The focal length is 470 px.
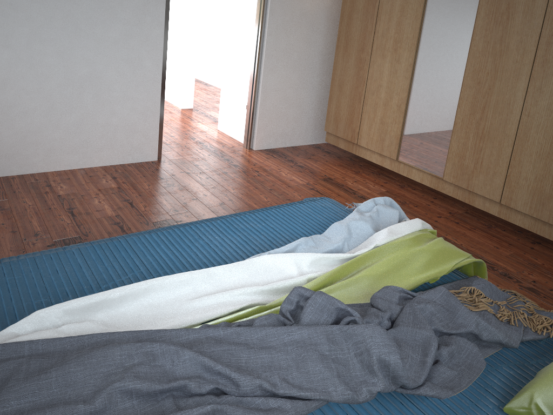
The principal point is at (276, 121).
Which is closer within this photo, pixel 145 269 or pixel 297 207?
pixel 145 269

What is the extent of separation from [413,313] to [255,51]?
3.06 meters

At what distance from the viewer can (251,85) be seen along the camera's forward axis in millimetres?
4270

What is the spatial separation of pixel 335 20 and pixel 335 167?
143 centimetres

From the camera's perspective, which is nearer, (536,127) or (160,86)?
(536,127)

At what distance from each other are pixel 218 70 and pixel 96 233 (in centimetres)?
488

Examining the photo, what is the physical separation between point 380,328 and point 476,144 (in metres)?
2.30

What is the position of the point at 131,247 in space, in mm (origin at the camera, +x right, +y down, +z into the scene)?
(-590, 509, 1918)

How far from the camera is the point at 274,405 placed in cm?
108

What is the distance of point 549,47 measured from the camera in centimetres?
279

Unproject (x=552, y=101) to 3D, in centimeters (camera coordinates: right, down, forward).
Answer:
(164, -12, 280)

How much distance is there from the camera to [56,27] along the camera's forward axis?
124 inches

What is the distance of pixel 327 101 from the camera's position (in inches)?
187

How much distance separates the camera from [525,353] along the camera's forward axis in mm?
1549

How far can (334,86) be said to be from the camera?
4.31 metres

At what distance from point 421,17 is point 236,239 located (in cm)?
231

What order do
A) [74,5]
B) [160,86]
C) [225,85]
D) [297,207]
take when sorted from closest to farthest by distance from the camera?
[297,207], [74,5], [160,86], [225,85]

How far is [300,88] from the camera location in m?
4.50

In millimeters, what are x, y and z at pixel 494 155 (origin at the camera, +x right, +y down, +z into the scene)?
(1436, 224, 3105)

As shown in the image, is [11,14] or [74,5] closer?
[11,14]

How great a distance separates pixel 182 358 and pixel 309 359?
1.04 ft

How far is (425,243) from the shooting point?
6.72 ft

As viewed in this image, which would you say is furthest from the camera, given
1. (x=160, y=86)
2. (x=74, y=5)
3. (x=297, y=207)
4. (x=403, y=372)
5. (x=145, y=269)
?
(x=160, y=86)
